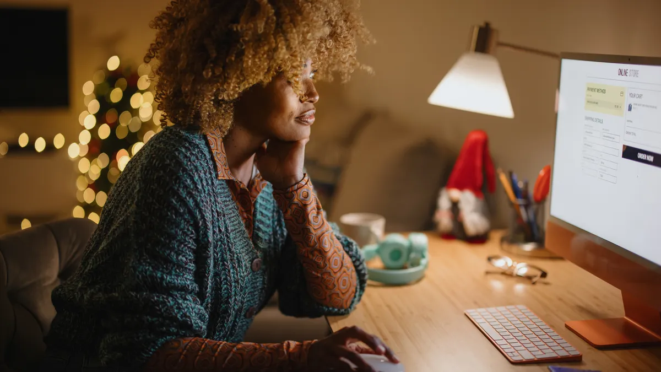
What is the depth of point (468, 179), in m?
1.832
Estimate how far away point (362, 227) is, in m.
1.647
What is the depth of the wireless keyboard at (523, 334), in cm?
114.1
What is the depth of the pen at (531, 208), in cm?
168.5
